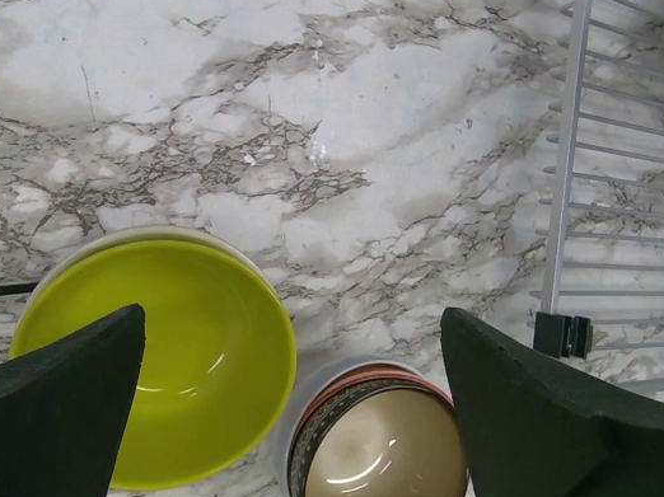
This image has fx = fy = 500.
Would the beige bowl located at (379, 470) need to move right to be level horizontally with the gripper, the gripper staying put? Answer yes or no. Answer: no
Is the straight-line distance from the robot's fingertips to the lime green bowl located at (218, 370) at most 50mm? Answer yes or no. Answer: no
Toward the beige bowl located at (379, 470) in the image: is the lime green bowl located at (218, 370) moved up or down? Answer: down
